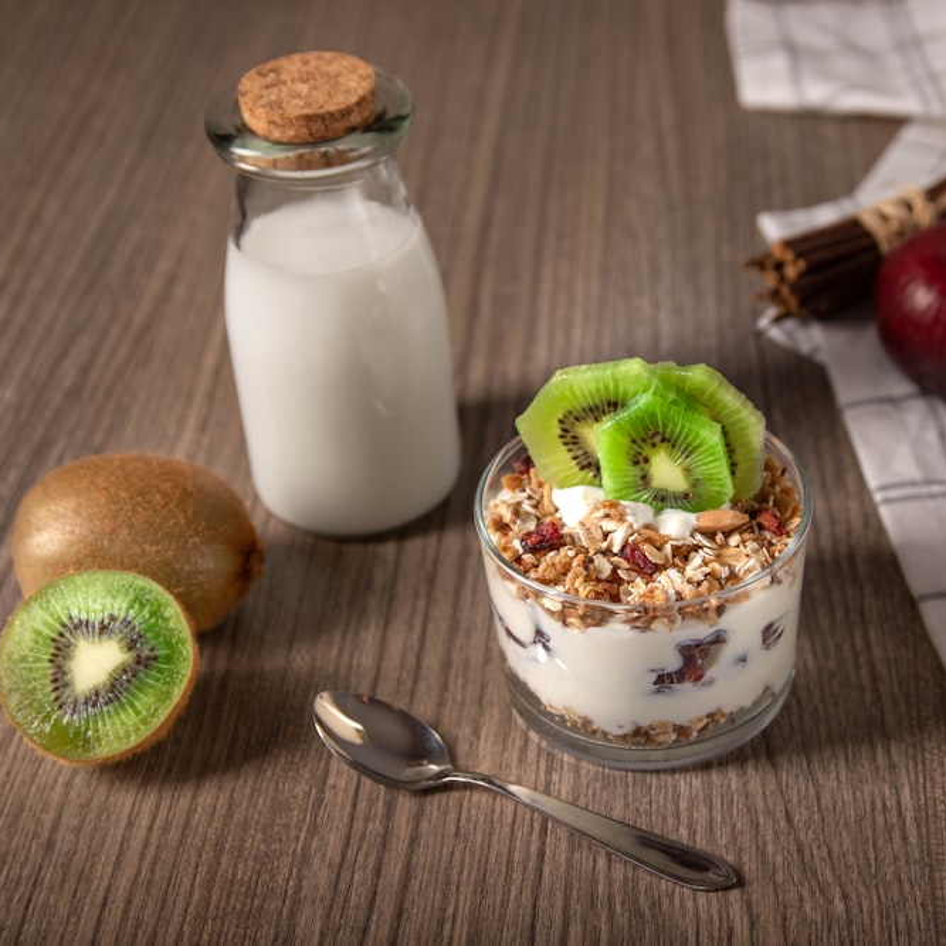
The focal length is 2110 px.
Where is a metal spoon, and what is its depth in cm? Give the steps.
Position in the image: (433, 768)
Edges: (314, 711), (736, 881)
Span in pixels = sqrt((736 - 314)^2 + (881 - 711)^2) = 455 px
Physical span ≈ 11.4 cm
Depth = focal length * physical span / span in pixels = 2110 * 11.4 / 455 = 52.9 cm
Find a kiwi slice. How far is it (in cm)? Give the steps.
Position in the image: (95, 665)
Edges: (9, 718), (185, 611)
Span in pixels = sqrt((185 - 9)^2 + (718 - 611)^2) = 206 px
Physical span ≈ 5.1 cm
Depth = focal length * physical span / span in pixels = 2110 * 5.1 / 206 = 52.2 cm
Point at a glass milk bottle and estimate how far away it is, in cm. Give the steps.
Position in the image: (334, 299)
Edges: (304, 53), (363, 533)
Span in pixels = sqrt((363 - 304)^2 + (533 - 53)^2) = 484 px
Physical span ≈ 12.9 cm
Depth = focal length * physical span / span in pixels = 2110 * 12.9 / 484 = 56.2 cm
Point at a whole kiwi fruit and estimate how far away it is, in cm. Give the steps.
Position in the image: (139, 531)
Edges: (17, 511), (261, 551)
Span in pixels = sqrt((261 - 17)^2 + (551 - 511)^2) = 247 px
Physical span ≈ 6.4 cm
Depth = focal length * physical span / span in pixels = 2110 * 6.4 / 247 = 54.7 cm
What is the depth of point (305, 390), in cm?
57.0
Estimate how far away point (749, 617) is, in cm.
50.6
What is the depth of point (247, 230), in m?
0.561
